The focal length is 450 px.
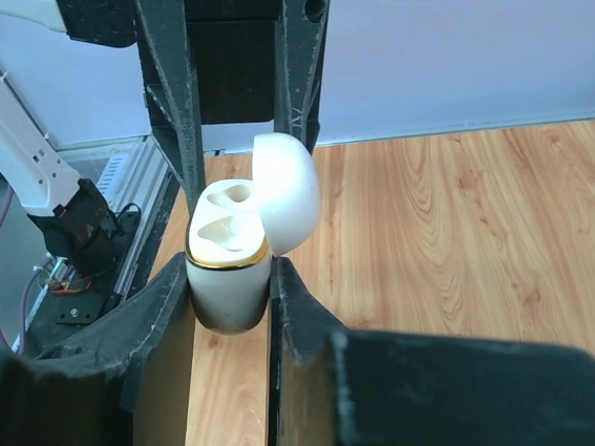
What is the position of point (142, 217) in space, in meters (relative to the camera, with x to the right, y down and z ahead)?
(-0.248, -0.008, 0.694)

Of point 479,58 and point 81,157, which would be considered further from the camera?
point 81,157

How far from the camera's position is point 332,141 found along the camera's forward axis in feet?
2.552

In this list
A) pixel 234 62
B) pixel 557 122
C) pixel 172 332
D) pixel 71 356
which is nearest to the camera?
pixel 71 356

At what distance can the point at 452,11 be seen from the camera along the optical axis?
64.8 centimetres

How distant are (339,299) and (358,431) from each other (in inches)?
20.45

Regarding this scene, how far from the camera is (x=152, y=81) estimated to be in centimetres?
19.1

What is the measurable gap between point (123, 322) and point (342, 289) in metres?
0.480

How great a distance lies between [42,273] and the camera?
2.108 ft

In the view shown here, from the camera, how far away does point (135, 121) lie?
824 mm

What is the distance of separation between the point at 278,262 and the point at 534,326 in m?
0.444

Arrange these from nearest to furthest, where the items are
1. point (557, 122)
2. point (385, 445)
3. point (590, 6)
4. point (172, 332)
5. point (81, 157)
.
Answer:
point (385, 445) < point (172, 332) < point (590, 6) < point (557, 122) < point (81, 157)

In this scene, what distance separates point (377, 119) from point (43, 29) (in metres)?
0.580

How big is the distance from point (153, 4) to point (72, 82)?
728 mm

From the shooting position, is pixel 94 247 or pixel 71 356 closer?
pixel 71 356

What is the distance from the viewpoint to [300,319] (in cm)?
9.0

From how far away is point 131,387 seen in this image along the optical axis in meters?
0.065

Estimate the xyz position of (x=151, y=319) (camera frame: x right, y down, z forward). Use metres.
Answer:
(-0.029, 0.019, 0.088)

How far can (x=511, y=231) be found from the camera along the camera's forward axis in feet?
1.874

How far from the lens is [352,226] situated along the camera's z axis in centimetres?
61.7

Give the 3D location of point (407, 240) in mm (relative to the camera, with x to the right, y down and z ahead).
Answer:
(136, 22, 587)

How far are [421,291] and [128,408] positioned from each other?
50.1 cm

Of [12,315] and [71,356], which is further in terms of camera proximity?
[12,315]
